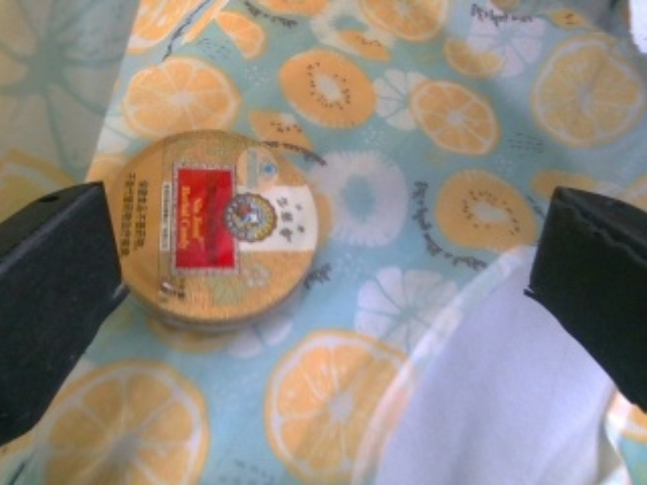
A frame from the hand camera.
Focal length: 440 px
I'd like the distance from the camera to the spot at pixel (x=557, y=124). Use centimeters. 22.5 centimeters
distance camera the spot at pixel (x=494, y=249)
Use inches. 7.6 inches
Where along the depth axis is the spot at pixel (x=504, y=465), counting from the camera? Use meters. 0.157 meters
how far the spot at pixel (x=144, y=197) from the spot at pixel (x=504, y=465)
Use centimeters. 15.4 centimeters
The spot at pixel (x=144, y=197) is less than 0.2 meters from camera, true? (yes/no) yes
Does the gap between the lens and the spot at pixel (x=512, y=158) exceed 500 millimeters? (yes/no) no
